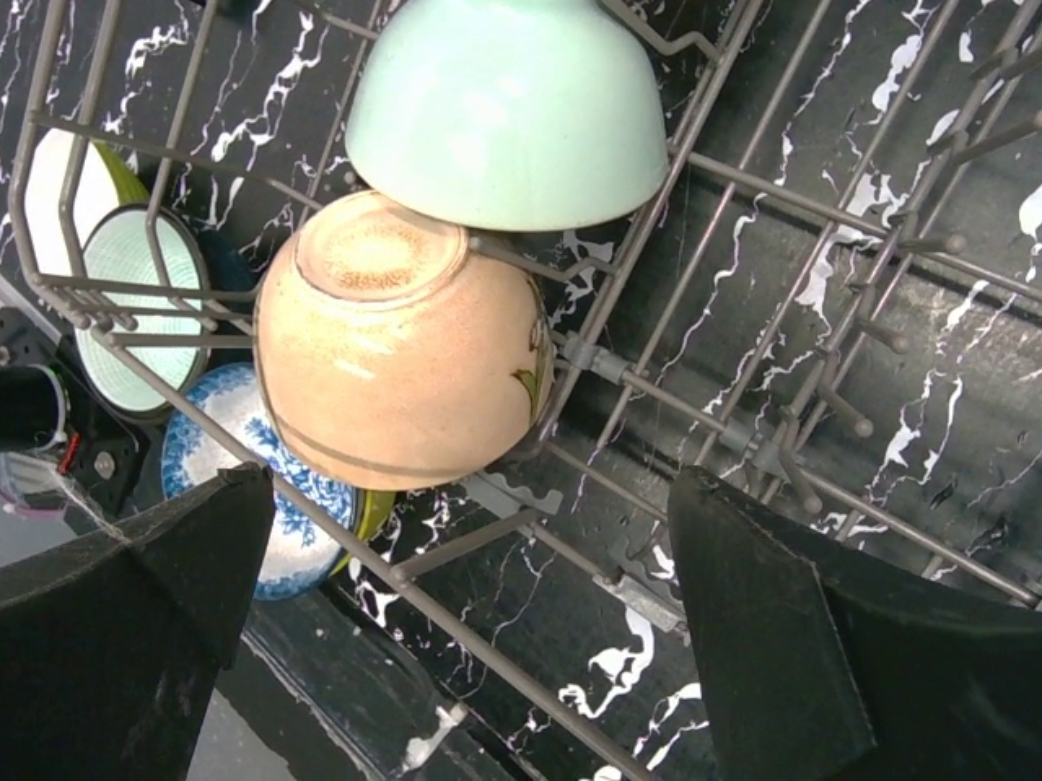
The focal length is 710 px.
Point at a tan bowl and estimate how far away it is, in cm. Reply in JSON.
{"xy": [402, 332], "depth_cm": 21.9}
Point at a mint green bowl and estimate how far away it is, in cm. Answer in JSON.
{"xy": [508, 114], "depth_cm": 21.6}
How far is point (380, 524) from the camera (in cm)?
36.8
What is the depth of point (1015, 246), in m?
0.259
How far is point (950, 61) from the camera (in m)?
0.265
